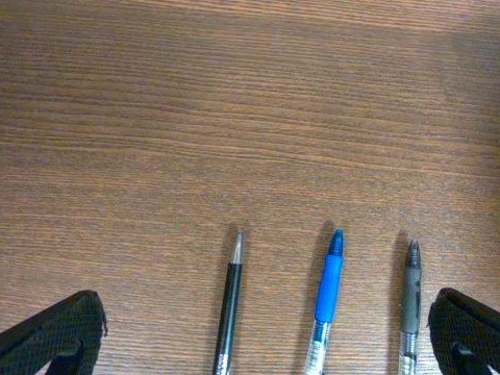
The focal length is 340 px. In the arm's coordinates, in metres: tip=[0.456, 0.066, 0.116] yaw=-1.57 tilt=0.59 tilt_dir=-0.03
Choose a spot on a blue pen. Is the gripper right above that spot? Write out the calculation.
Blue pen: pixel (328, 290)
Where the gripper would land: (266, 266)
Error right in the picture ≈ 0.039 m
Error up in the picture ≈ -0.013 m
Picture right, in the arm's axes = (cos(yaw), sin(yaw)) = (cos(-1.57), sin(-1.57)) = (0.001, -1.000)
Picture up, in the arm's axes = (-sin(yaw), cos(yaw)) = (1.000, 0.001)
Move = error right × picture right + error up × picture up = 0.039 × (0.001, -1.000) + (-0.013) × (1.000, 0.001) = (-0.013, -0.039) m
Goal = tip + move = (0.456, 0.066) + (-0.013, -0.039) = (0.443, 0.027) m
Length of the move = √((-0.013)² + (-0.039)²) = 0.041 m
Lined up (within 0.02 m)? 0.041 ≥ 0.02, so no
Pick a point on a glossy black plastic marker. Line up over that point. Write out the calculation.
Glossy black plastic marker: pixel (231, 292)
Where the gripper would land: (266, 266)
Error right in the picture ≈ -0.021 m
Error up in the picture ≈ -0.015 m
Picture right, in the arm's axes = (cos(yaw), sin(yaw)) = (cos(-1.57), sin(-1.57)) = (0.001, -1.000)
Picture up, in the arm's axes = (-sin(yaw), cos(yaw)) = (1.000, 0.001)
Move = error right × picture right + error up × picture up = -0.021 × (0.001, -1.000) + (-0.015) × (1.000, 0.001) = (-0.015, 0.021) m
Goal = tip + move = (0.456, 0.066) + (-0.015, 0.021) = (0.441, 0.087) m
Length of the move = √((-0.015)² + 0.021²) = 0.026 m
Already lined up (within 0.02 m)? 0.026 ≥ 0.02, so no
